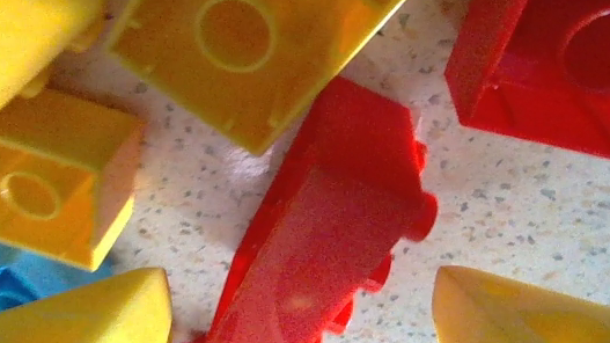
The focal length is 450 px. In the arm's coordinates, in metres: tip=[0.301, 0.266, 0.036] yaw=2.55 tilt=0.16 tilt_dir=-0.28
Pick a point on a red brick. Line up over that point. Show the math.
Red brick: pixel (322, 245)
Going straight down, the gripper lands at: (301, 290)
Offset right in the image ~ 0.005 m
Offset up in the image ~ 0.019 m
Image right, in the arm's axes = (cos(yaw), sin(yaw)) = (cos(2.55), sin(2.55)) = (-0.830, 0.558)
Image up, in the arm's axes = (-sin(yaw), cos(yaw)) = (-0.558, -0.830)
Move = offset right * image right + offset up * image up = 0.005 * (-0.830, 0.558) + 0.019 * (-0.558, -0.830) = (-0.015, -0.013) m
New position = tip + move = (0.301, 0.266) + (-0.015, -0.013) = (0.286, 0.253) m
Length of the move = sqrt((-0.015)**2 + (-0.013)**2) = 0.01985 m
Already lined up (within 0.02 m)? 0.01985 < 0.02, so yes
